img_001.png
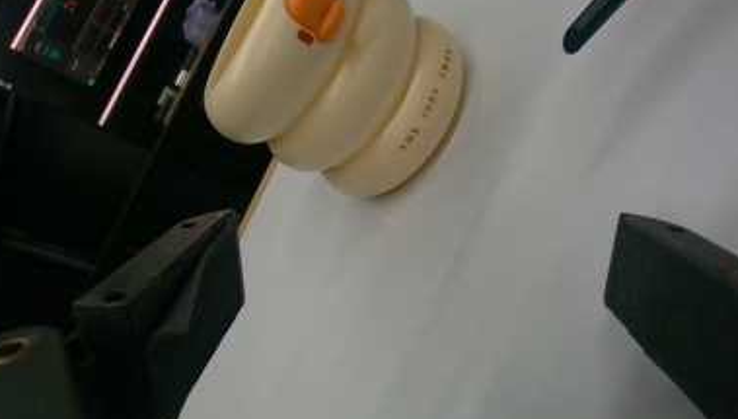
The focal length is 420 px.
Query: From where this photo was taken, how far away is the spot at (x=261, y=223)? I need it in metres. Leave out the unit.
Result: 0.377
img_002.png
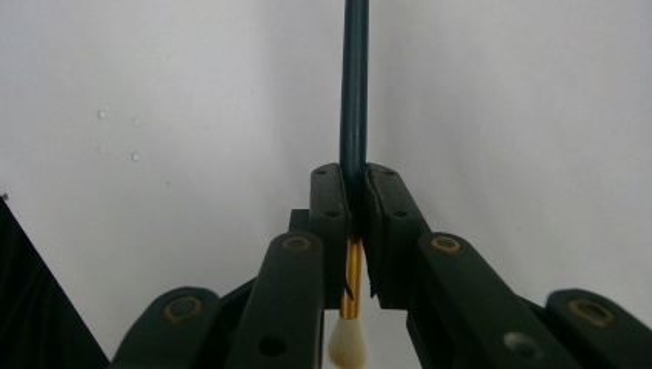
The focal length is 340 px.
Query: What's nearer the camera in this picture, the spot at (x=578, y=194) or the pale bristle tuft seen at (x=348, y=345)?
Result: pale bristle tuft seen at (x=348, y=345)
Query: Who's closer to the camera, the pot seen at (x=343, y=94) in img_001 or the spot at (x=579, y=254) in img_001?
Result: spot at (x=579, y=254) in img_001
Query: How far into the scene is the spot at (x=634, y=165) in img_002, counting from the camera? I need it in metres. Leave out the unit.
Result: 0.146
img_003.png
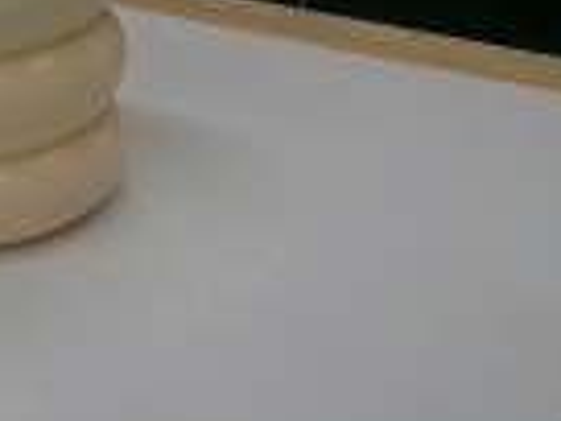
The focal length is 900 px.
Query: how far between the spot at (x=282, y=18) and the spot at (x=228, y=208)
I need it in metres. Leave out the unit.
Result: 0.251
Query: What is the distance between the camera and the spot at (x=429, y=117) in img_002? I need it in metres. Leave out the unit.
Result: 0.143
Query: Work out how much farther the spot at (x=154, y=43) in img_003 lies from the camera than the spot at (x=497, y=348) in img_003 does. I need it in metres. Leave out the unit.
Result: 0.186
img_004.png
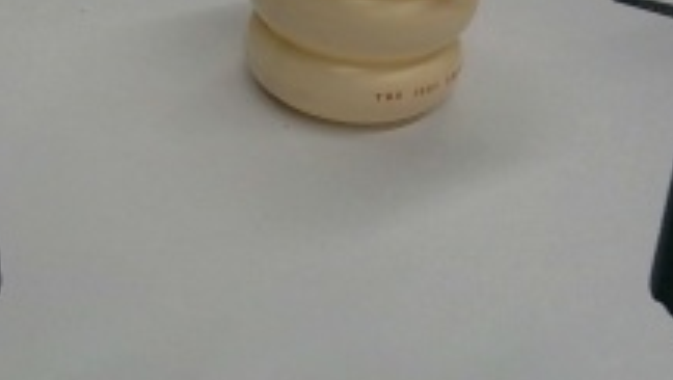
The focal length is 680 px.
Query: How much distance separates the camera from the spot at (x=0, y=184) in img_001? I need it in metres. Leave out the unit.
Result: 1.331
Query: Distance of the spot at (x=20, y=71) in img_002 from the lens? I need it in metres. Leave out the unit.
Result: 0.140
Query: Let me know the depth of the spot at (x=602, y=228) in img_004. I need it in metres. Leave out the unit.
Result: 0.274
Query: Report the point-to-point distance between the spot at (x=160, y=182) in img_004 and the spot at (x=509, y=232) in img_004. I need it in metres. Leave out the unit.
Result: 0.134
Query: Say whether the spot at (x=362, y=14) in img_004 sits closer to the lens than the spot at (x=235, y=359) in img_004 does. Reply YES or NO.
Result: NO.
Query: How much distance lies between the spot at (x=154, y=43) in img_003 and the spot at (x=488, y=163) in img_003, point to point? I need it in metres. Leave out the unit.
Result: 0.176
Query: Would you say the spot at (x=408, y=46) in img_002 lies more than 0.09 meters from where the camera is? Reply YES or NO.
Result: YES.
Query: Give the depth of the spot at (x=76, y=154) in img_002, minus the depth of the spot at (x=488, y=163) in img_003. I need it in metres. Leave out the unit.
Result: -0.216
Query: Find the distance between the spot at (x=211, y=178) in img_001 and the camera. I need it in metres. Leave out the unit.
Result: 1.571
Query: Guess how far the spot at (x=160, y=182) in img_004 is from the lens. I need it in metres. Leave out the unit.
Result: 0.259
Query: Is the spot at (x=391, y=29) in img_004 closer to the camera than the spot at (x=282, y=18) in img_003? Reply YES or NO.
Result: YES.
